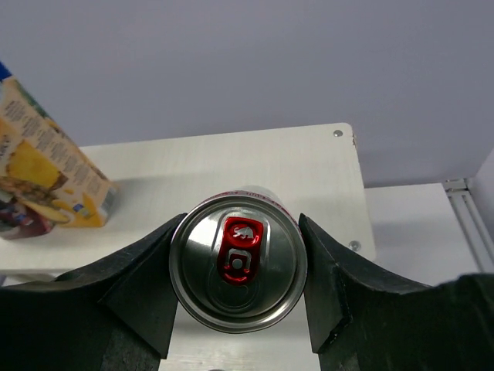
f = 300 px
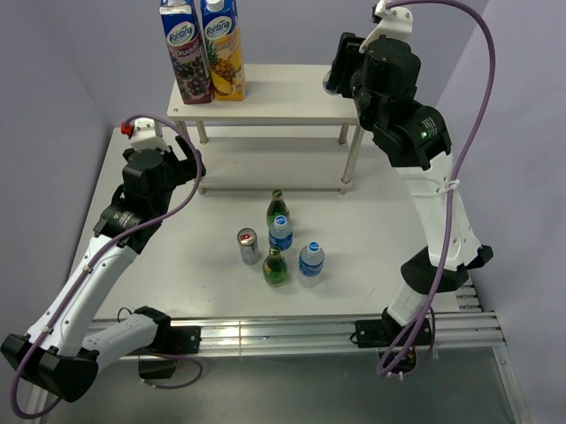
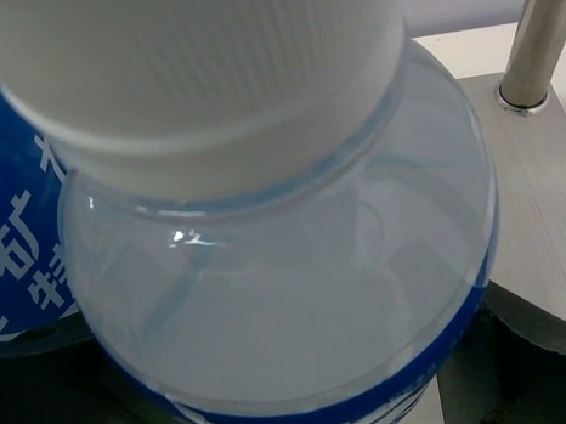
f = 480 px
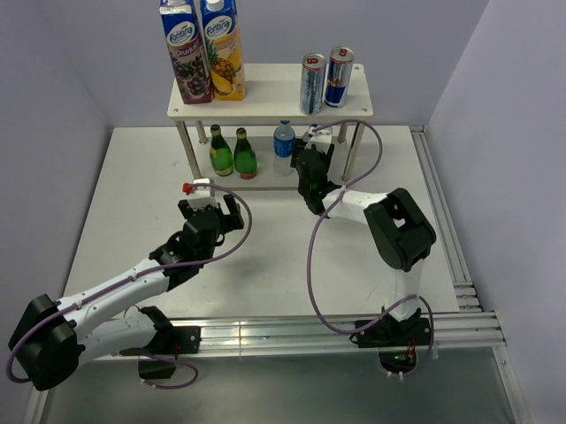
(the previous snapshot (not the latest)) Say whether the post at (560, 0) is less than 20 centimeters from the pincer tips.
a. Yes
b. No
a
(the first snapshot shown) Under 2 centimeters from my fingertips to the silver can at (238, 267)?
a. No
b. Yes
a
